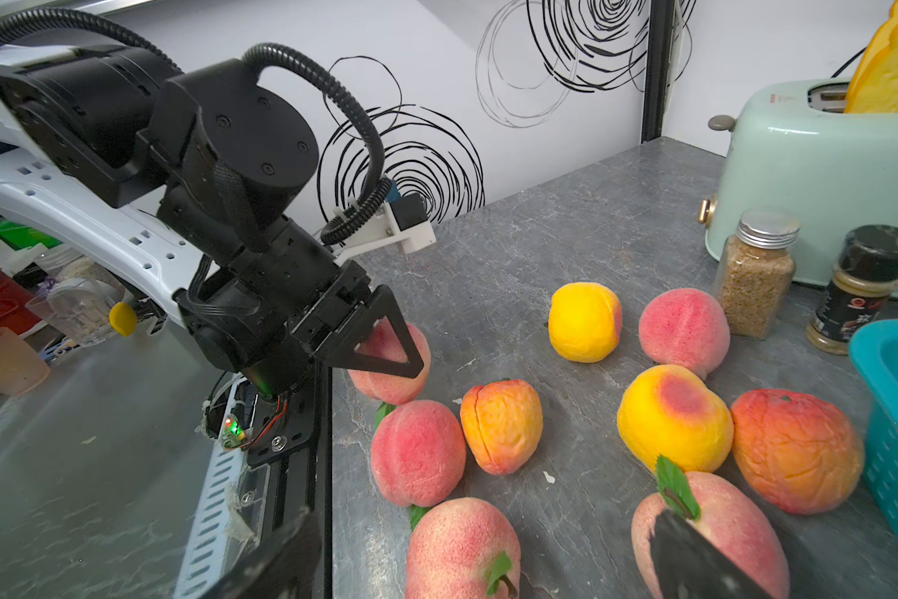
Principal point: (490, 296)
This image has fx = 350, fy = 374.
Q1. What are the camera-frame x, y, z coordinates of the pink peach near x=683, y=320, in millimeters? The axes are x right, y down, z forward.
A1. (170, 21, 297)

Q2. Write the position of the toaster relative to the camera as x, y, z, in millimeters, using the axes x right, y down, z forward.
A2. (311, -99, 295)

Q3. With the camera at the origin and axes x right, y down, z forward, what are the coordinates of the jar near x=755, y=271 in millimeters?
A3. (237, -19, 303)

